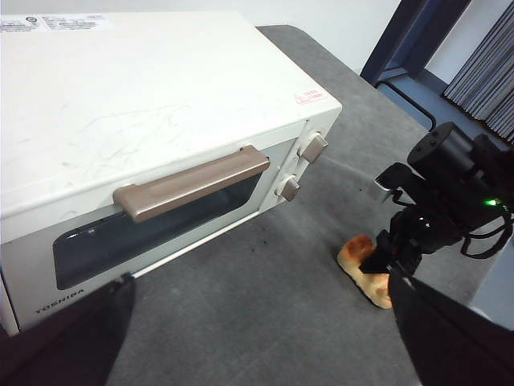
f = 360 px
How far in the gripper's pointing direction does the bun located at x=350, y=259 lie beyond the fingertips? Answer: 34.9 centimeters
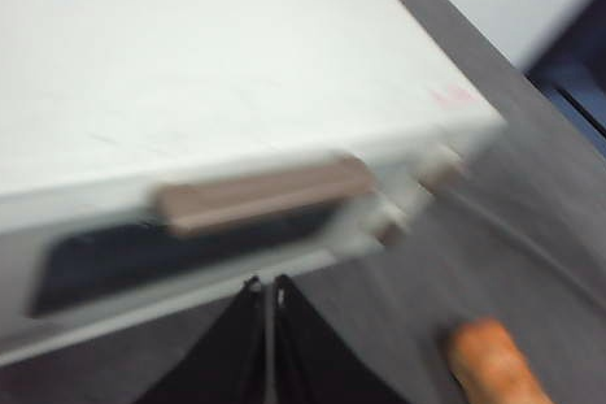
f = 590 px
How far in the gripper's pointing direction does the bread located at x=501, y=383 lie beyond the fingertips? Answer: 28.8 centimeters
